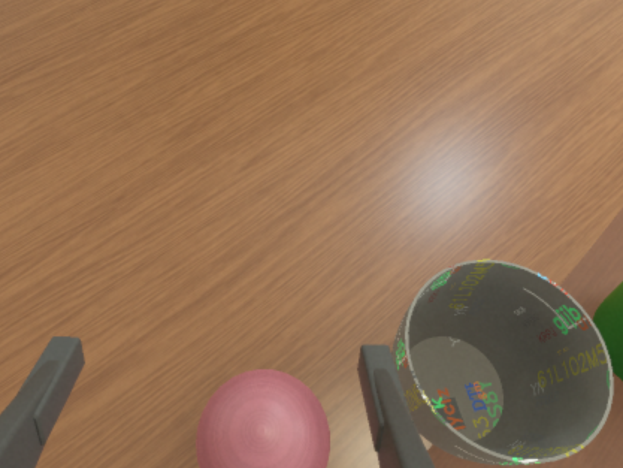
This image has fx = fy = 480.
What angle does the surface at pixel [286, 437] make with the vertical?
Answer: approx. 69°
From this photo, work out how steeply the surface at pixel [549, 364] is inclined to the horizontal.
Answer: approx. 82°
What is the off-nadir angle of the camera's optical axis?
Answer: approx. 29°
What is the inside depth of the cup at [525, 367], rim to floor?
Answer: approx. 0.080 meters
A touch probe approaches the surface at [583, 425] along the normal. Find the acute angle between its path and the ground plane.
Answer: approx. 1°
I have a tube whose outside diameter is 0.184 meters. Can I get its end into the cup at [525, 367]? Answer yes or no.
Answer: no
